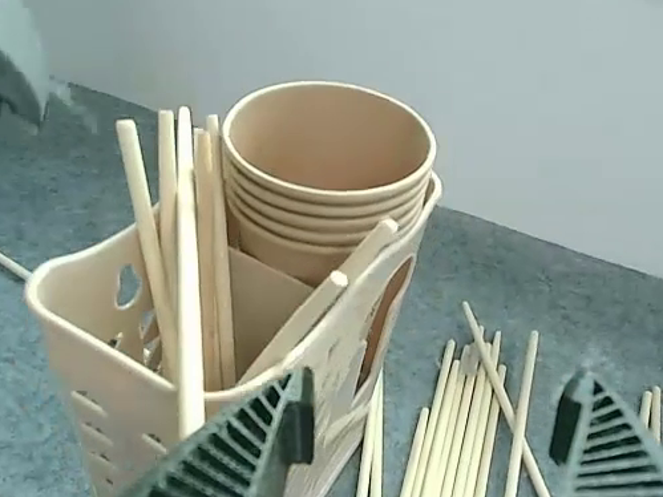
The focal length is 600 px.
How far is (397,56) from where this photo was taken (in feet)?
1.548

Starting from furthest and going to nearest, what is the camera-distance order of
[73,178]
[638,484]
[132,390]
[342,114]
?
[73,178], [342,114], [132,390], [638,484]

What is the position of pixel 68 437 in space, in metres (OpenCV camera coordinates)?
(-0.128, 0.093, 0.299)

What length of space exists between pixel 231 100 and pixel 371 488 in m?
0.379

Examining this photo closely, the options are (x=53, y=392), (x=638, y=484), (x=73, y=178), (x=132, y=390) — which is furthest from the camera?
(x=73, y=178)

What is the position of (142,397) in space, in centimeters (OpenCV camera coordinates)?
(-4.8, 3.9, 15.7)

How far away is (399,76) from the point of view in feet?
1.576

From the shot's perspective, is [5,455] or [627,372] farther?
[627,372]

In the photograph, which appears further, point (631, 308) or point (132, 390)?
point (631, 308)

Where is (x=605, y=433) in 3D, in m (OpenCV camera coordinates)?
(0.046, 0.031, 0.098)

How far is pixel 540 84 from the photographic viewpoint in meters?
0.443

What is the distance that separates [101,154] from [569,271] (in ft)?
1.272

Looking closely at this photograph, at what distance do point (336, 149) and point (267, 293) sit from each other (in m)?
0.072

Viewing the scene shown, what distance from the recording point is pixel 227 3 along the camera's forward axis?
0.503m

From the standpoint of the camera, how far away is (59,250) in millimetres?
405

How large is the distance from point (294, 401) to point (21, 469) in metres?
0.229

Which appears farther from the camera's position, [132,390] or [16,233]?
[16,233]

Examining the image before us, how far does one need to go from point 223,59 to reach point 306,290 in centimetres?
37.2

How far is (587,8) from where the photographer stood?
0.404 meters

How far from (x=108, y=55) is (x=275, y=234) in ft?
1.467

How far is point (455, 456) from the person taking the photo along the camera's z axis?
0.312 metres

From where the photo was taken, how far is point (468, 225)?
1.617ft

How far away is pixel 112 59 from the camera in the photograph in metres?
0.576
